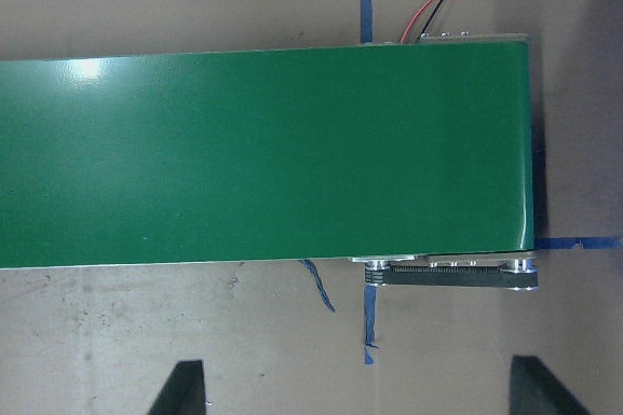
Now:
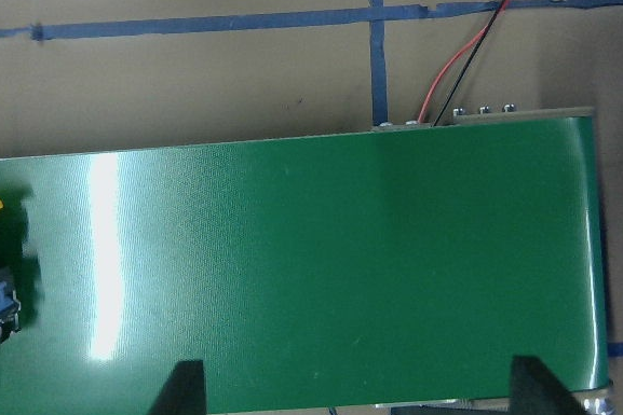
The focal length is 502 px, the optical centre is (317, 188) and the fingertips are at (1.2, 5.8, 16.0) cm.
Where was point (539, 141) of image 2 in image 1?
[486, 58]
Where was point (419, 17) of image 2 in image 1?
out of view
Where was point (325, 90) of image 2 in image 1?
[322, 25]
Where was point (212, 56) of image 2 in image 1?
out of view
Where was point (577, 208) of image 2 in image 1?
[514, 112]
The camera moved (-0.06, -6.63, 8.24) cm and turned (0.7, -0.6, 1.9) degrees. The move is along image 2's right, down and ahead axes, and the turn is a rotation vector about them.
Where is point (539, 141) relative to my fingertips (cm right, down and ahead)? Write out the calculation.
In image 1: (486, 58)
Lens distortion: small
Without the rotation = (486, 58) rotated by (-0.7, 0.6, -1.9) degrees = (487, 58)
Disparity in y = 58 - 141 = -83 px
Pixels from centre = 58 - 188 = -130 px
Depth = (focal length * move down - pixels from centre * move ahead) / disparity = (502 * (-6.63) - (-130) * 8.24) / (-83) = (-3328.26 - (-1071.2)) / (-83) = -2257.06 / (-83) = 27.2 cm
Right of the camera = (x - centre x) * depth / focal length = (539 - 317) * 27.2 / 502 = 12.0 cm
Down from the camera = (y - centre y) * depth / focal length = (141 - 188) * 27.2 / 502 = -2.5 cm
Offset = (right, down, depth) - fingertips = (12.0, -2.5, 27.2) - (1.2, 5.8, 16.0) = (10.8, -8.3, 11.2) cm
Would the fingertips close on that exact spot? no
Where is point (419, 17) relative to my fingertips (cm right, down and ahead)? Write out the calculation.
In image 1: out of view, so can't triangulate
Estimated depth: about 34.5 cm
Right of the camera = (x - centre x) * depth / focal length = (419 - 317) * 34.5 / 502 = 7.0 cm
Down from the camera = (y - centre y) * depth / focal length = (17 - 188) * 34.5 / 502 = -11.8 cm
Offset = (right, down, depth) - fingertips = (7.0, -11.8, 34.5) - (1.2, 5.8, 16.0) = (5.8, -17.6, 18.5) cm
Would the fingertips close on that exact spot? no
